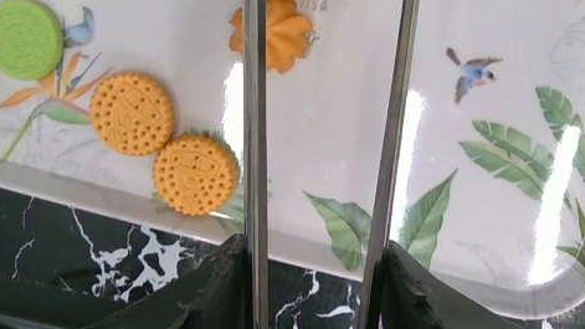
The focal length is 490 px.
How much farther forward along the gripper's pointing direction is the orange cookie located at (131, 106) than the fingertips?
12.4 cm

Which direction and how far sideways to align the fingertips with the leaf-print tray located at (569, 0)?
right: 13.4 cm

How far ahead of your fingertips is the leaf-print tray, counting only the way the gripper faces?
16.4 cm

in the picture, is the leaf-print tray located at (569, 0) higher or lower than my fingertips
higher

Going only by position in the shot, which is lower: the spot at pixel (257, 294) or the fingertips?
the spot at pixel (257, 294)

